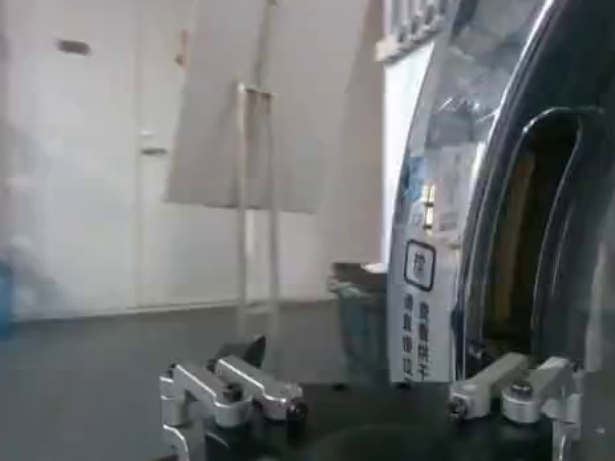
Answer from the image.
the surface at (x=229, y=230) z distance from camera (meters) = 3.12
dist the surface at (x=353, y=335) to the surface at (x=68, y=36) (meters) = 2.69
foreground pick, the surface at (x=68, y=36) vs the surface at (x=246, y=28) = surface at (x=246, y=28)
the surface at (x=353, y=335)/the surface at (x=85, y=23) farther from lens = surface at (x=85, y=23)
the surface at (x=193, y=263) camera distance (meters) = 3.06
the surface at (x=67, y=133) camera range (meters) = 2.92
Euclidean the surface at (x=246, y=28)–the surface at (x=67, y=133) (meters) = 2.15
distance from the surface at (x=85, y=23) to the surface at (x=193, y=263) (meters) = 1.71
